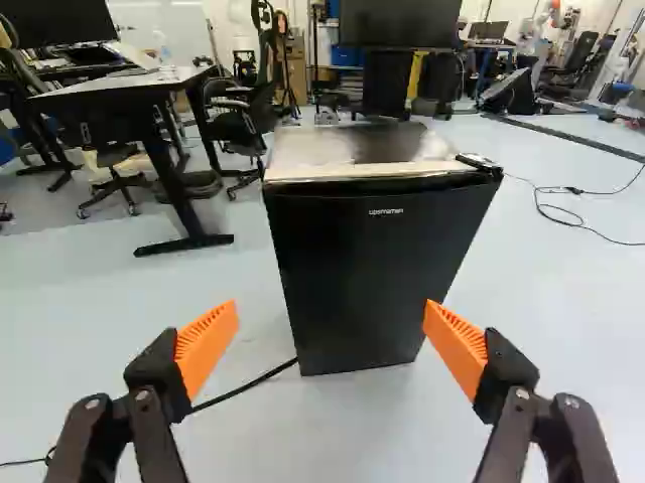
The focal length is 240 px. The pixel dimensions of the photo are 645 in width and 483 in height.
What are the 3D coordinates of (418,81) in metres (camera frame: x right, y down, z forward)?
(1.400, -2.786, 3.890)

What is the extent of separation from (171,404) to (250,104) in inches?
66.24

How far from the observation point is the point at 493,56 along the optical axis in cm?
490.4

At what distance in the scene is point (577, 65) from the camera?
5298 mm

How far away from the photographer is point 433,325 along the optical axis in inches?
6.62

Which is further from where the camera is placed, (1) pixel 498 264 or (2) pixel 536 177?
(2) pixel 536 177

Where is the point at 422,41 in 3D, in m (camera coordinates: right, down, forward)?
(1.047, -2.450, 2.758)

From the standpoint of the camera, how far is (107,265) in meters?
1.405

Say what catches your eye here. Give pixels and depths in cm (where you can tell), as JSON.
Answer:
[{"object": "black cable", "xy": [246, 385]}, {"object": "floor", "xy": [563, 332], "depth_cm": 110.2}]

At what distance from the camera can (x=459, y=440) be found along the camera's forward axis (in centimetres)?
77.3

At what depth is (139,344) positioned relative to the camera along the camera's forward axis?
1.020 meters

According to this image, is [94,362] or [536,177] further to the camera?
[536,177]

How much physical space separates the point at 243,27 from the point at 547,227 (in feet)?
11.740

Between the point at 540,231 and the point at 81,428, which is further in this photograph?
the point at 540,231

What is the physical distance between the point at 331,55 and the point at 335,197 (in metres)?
4.791

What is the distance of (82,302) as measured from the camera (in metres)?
1.188

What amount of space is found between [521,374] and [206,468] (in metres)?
0.978

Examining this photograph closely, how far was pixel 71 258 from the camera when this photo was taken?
1452 mm
